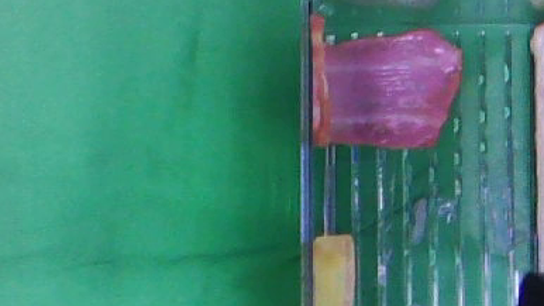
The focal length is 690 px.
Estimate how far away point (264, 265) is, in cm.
29.8
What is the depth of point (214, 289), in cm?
29.7
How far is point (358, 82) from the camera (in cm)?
29.7
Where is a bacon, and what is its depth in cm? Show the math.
Location: (385, 89)
Edges: (386, 147), (389, 35)
Size in pixels = sqrt((389 - 386)^2 + (147 - 35)^2) = 112 px
Physical size: about 4.8 cm
Distance = focal length * physical size / size in pixels = 690 * 4.8 / 112 = 29.6 cm
